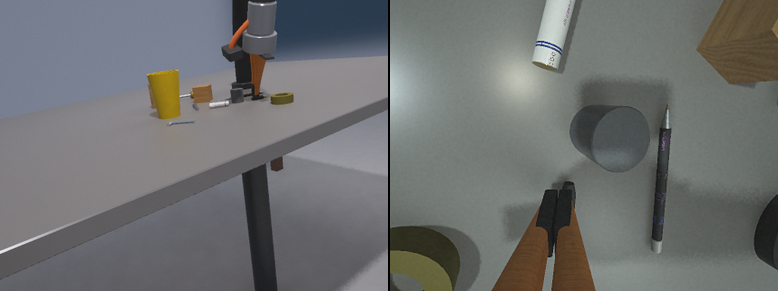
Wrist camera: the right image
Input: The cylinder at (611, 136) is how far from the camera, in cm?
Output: 9.8
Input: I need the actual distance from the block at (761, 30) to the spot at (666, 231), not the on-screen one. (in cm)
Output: 15.3
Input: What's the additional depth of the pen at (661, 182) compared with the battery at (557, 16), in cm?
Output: 5.7
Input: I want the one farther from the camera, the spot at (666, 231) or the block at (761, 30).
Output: spot at (666, 231)
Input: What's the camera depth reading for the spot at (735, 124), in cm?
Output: 18.0
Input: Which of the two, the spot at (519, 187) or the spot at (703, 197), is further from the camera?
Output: spot at (703, 197)
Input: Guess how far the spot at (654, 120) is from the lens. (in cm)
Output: 14.9
